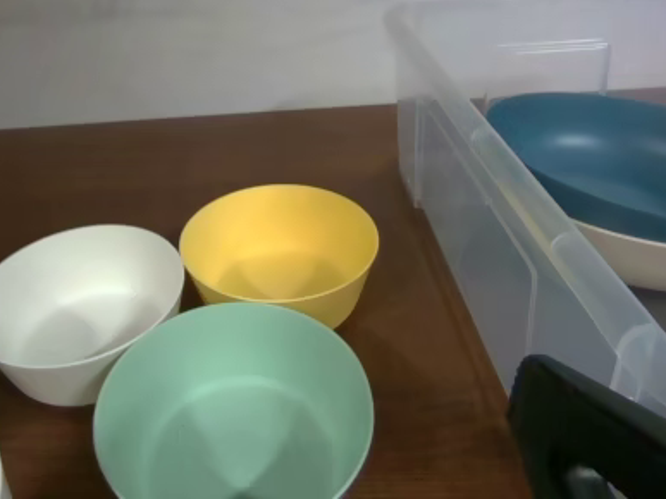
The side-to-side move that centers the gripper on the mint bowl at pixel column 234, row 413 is 0.8 centimetres to the left.
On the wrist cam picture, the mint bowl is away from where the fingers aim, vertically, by 15.4 centimetres down.
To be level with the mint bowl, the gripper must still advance 13.3 centimetres.
